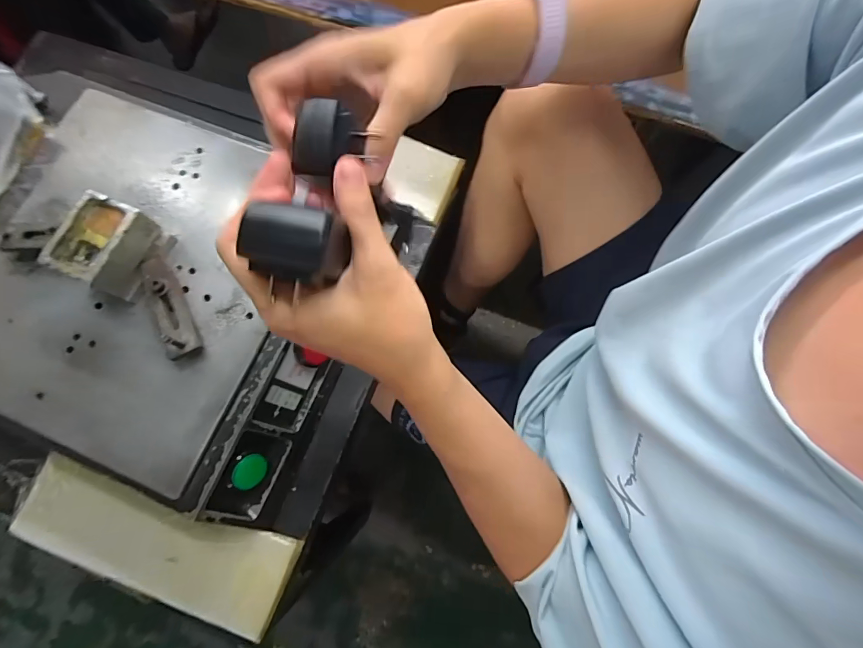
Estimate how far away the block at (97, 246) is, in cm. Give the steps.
Edges: (61, 223), (140, 284)
Physical span ≈ 9.7 cm
Span in the image = √((140 - 61)² + (284 - 223)²) = 100 px
Focal length ≈ 410 px
Depth = focal length · physical span / span in the image = 410 · 9.7 / 100 = 39.8 cm
